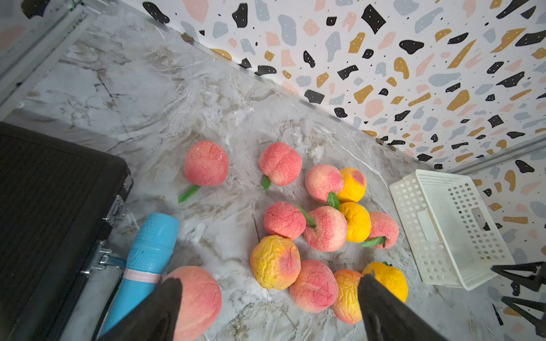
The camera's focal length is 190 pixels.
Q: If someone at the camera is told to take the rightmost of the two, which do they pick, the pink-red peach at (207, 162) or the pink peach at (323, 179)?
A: The pink peach
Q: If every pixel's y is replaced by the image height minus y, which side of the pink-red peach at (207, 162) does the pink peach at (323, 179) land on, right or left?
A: Right
